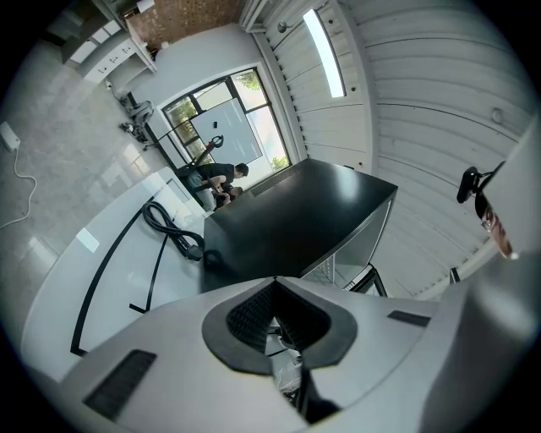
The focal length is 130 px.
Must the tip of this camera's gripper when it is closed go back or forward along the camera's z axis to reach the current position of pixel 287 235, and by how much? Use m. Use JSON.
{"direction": "forward", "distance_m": 0.137}

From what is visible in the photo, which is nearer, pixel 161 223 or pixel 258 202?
pixel 161 223

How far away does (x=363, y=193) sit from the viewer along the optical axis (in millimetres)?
245

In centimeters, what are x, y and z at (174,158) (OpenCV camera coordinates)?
(-215.3, -124.6, 229.3)

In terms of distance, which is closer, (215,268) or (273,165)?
(215,268)

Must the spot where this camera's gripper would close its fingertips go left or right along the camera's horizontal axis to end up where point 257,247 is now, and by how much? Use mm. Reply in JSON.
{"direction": "left", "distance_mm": 37}

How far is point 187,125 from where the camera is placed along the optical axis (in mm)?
2153

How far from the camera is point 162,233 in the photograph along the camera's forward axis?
0.226 m

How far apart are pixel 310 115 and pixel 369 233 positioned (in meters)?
2.792

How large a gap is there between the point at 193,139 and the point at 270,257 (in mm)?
3325

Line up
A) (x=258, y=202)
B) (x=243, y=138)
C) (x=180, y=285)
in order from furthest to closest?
(x=243, y=138), (x=258, y=202), (x=180, y=285)

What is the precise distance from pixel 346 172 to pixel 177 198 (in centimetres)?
52.1

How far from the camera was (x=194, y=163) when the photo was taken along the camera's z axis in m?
1.529

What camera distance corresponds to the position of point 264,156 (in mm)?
3195

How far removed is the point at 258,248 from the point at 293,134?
3273mm

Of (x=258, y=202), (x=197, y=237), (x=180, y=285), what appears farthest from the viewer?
(x=258, y=202)

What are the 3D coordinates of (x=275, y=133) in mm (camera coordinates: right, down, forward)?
(108, -2114, 2978)

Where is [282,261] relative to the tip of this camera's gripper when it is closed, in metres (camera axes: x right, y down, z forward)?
(0.011, 0.027, 0.101)

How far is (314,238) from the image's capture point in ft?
0.724

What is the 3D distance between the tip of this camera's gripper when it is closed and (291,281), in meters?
0.017

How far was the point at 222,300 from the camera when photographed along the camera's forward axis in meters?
0.067

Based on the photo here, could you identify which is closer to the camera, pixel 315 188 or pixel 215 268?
pixel 215 268

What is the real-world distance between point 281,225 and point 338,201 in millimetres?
133

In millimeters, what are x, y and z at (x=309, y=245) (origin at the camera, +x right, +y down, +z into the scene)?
(66, 54, 213)

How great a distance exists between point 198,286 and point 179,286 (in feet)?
0.174

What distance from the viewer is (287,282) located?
0.094 metres

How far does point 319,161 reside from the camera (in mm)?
412
